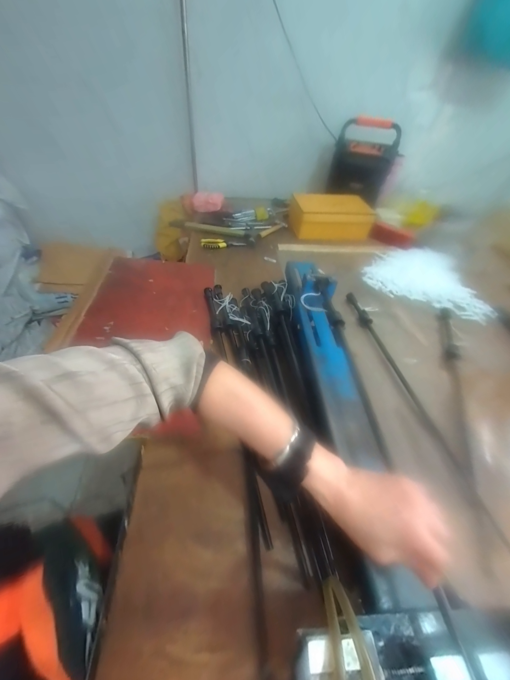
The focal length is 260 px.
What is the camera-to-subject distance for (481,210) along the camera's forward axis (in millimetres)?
1301

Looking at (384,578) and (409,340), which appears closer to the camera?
(384,578)

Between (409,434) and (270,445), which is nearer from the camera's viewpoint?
(270,445)

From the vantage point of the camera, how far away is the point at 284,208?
3.924 feet

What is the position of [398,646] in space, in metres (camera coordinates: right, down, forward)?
(0.132, 0.282, 0.240)

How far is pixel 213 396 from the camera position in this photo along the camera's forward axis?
0.869 feet

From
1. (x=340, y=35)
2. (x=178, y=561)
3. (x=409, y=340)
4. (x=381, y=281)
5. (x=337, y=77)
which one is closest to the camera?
(x=178, y=561)

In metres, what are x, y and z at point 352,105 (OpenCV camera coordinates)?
(0.500, -1.196, 1.331)

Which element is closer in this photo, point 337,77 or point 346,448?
point 346,448

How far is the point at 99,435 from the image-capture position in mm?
194

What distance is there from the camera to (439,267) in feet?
2.74

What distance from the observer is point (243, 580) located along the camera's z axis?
33.6cm

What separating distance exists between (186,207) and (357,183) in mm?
730

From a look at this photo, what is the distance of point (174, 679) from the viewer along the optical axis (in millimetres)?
278

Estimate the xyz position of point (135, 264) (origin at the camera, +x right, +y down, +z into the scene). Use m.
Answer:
(-0.331, -0.209, 0.722)

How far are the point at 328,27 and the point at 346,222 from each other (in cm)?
77.4

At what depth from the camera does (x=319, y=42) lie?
1.05 metres

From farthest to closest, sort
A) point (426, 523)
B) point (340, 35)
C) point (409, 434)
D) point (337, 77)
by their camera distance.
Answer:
point (337, 77)
point (340, 35)
point (409, 434)
point (426, 523)

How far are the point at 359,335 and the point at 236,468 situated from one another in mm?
426

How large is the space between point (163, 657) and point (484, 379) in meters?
0.74

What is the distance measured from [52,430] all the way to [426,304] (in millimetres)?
871

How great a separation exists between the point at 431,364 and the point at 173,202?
3.770 ft

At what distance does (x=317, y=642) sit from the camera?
7.83 inches
